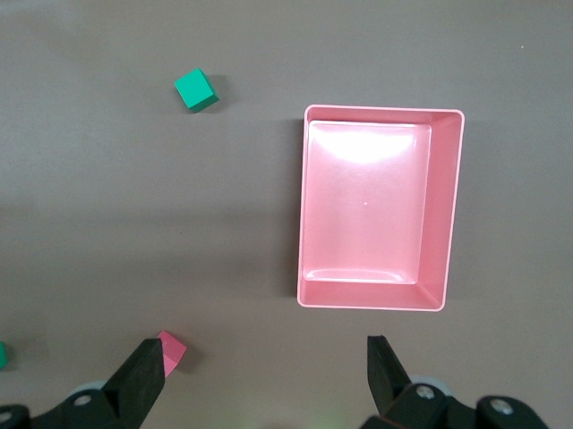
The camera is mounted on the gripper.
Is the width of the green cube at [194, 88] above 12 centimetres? no
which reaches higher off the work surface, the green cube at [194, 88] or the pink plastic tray the pink plastic tray
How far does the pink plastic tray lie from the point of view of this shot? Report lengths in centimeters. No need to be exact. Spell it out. sixty-three centimetres
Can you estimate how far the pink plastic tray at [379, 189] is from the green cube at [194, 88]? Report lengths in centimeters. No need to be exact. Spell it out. thirty-six centimetres
